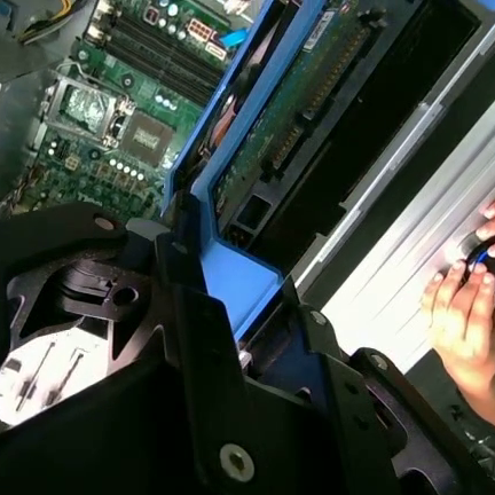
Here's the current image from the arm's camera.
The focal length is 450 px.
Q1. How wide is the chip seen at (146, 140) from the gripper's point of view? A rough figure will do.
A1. 4 cm

